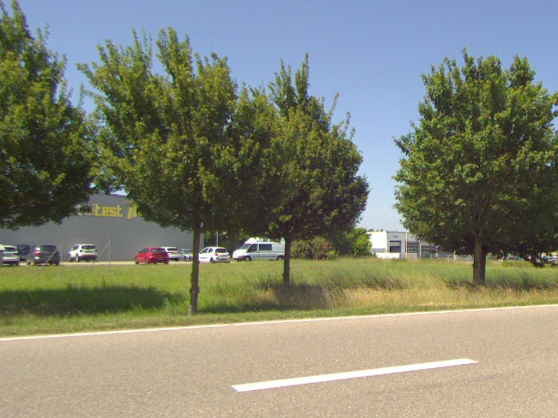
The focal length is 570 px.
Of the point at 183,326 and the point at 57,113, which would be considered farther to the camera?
the point at 57,113

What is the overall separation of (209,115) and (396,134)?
8879mm

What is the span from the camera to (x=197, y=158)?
13.1 m

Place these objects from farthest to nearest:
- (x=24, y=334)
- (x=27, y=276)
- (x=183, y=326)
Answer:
1. (x=27, y=276)
2. (x=183, y=326)
3. (x=24, y=334)

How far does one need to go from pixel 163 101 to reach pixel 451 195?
30.9 ft

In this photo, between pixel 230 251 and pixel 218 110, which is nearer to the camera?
pixel 218 110

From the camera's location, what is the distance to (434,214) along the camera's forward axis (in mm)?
20075

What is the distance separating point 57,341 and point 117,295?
1128 cm

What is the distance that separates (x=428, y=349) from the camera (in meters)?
7.18

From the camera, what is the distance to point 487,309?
1084 cm

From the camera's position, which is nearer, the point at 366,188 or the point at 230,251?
the point at 366,188

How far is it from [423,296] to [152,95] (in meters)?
7.63

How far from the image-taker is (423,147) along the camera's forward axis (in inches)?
734

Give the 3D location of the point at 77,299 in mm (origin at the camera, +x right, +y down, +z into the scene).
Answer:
(-6109, 2698, 18343)

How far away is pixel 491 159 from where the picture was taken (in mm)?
16715

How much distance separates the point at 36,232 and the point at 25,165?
44.4 m

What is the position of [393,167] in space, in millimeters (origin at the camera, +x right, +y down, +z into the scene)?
(4006, -1384, 19478)

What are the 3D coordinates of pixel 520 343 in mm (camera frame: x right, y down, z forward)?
(3340, 1779, 7474)

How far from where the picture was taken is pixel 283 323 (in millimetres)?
9045

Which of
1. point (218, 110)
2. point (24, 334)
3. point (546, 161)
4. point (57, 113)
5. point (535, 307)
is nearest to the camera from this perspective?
point (24, 334)

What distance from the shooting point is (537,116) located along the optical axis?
17090 millimetres

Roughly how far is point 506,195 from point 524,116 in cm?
236

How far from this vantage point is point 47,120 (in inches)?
674
